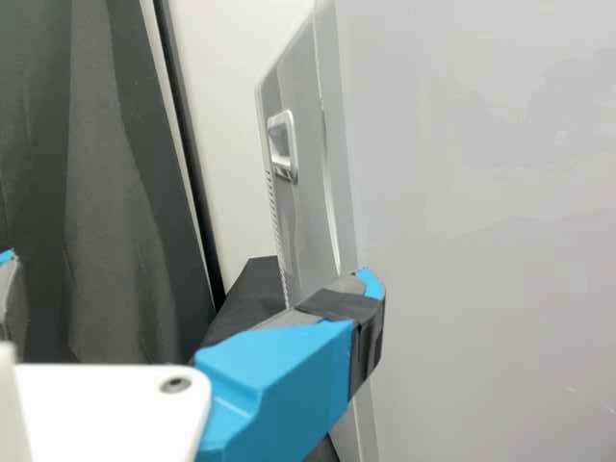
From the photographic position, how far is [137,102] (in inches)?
30.78

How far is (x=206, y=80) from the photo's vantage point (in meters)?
0.86

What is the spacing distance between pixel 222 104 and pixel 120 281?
1.297 feet

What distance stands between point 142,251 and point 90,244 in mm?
86

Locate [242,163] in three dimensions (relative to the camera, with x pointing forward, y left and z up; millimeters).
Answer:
(898, 133, 145)

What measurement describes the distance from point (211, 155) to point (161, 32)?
246mm

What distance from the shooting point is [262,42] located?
0.84 metres

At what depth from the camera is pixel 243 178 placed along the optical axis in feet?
2.97

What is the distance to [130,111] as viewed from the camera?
2.540 ft

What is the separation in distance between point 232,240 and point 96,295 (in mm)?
289

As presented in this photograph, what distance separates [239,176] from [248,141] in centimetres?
7.5

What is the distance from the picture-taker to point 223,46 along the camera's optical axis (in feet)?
2.78

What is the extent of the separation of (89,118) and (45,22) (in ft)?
0.51

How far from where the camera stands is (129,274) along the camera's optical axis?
785 millimetres

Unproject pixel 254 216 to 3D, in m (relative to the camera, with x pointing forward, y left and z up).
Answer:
(0.924, 0.110, 0.035)

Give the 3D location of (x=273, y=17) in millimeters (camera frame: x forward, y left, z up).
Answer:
(832, 61, 411)

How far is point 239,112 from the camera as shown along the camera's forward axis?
0.88m

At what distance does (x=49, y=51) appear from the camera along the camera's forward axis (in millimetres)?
699
